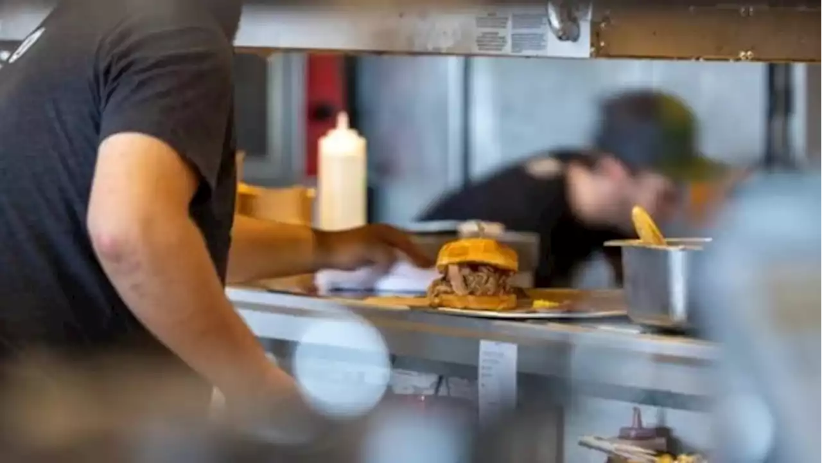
Of the cook's black cap and the squeeze bottle near (341, 178), the object with the longer maximum extent is the cook's black cap.
The cook's black cap is approximately 0.16 m in width.
Relative to the camera, the cook's black cap sits at a depth of 3.58 m.
